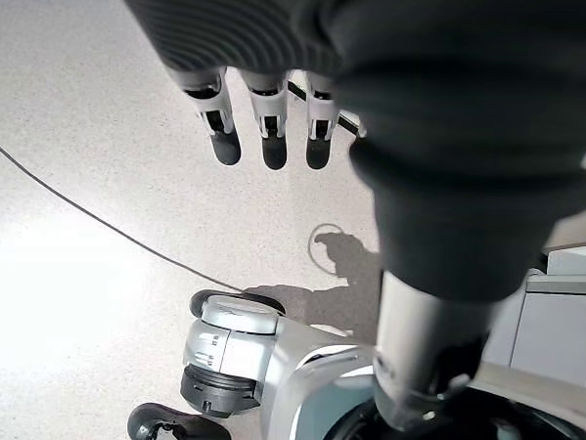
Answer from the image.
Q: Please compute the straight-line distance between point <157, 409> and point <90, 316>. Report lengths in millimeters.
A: About 201 mm
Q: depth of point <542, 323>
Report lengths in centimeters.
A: About 57.4 cm
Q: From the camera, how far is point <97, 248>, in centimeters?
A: About 55.5 cm
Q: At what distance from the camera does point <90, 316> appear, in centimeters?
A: About 52.4 cm
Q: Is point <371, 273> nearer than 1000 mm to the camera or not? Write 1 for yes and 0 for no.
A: 1
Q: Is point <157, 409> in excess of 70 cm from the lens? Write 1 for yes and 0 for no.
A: 0
